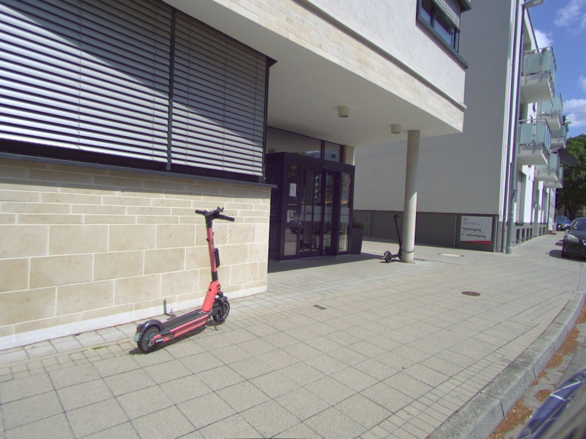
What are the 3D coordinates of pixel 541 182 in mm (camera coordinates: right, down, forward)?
(16002, -2322, 24582)

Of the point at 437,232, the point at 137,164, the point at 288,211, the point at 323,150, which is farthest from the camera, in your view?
the point at 437,232

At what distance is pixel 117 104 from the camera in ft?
11.6

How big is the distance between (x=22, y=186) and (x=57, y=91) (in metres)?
0.87

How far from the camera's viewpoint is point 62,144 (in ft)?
10.4

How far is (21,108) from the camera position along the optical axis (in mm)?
2875

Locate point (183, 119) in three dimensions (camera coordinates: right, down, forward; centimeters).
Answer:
(-128, -113, 416)

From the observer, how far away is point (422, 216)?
1681 cm

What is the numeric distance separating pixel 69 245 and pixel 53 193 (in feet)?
1.56

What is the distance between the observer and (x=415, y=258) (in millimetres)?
9765

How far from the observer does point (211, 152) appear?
4.50 m

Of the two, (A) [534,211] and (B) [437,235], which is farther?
(A) [534,211]

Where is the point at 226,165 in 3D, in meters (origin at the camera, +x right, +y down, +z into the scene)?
(-0.88, -0.67, 4.70)

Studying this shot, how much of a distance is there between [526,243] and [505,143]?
665cm

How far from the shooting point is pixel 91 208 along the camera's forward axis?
337cm

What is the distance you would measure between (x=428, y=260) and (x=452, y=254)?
220 cm

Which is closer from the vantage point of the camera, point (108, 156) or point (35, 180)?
point (35, 180)

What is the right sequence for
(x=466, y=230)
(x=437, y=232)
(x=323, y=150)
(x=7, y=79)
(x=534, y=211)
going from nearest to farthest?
1. (x=7, y=79)
2. (x=323, y=150)
3. (x=466, y=230)
4. (x=437, y=232)
5. (x=534, y=211)

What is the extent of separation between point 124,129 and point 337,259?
646 cm

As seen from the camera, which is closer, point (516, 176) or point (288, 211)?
point (288, 211)

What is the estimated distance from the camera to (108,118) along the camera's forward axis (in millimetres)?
3454

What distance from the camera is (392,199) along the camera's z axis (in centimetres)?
1833

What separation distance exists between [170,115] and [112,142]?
799 millimetres
